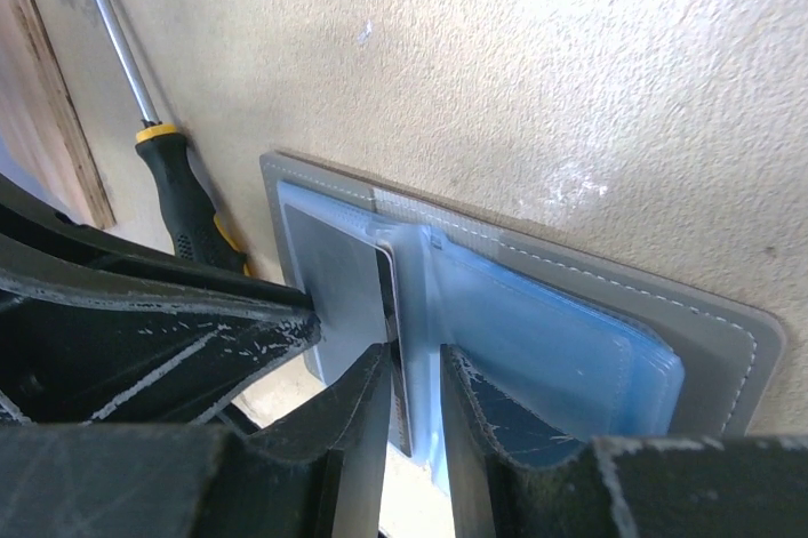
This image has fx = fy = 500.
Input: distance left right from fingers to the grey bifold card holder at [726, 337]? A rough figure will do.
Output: That's 60 millimeters right.
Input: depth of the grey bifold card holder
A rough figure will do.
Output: About 94 millimeters.
